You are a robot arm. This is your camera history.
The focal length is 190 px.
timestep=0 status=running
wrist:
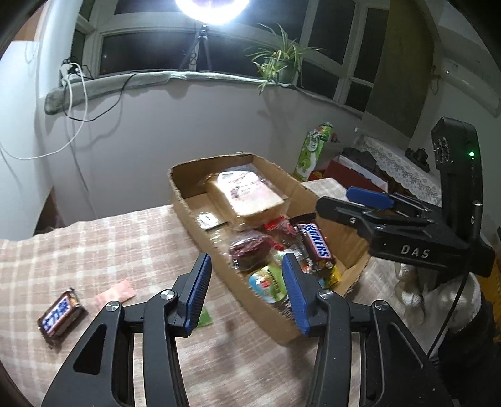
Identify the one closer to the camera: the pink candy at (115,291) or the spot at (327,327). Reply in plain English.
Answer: The spot at (327,327).
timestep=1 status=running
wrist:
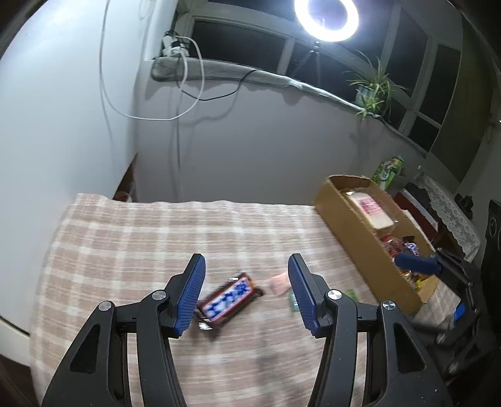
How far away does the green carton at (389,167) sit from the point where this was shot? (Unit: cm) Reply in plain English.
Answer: It's 75.7 cm away.
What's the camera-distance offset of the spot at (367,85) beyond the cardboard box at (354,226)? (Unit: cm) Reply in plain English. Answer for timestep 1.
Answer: The gap is 32.3 cm.
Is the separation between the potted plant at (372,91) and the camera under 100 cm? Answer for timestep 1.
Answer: Yep
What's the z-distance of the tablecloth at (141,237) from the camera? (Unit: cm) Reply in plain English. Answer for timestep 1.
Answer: I'd estimate 20.0 cm.
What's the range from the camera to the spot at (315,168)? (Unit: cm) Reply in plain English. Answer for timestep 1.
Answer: The depth is 75.7 cm.
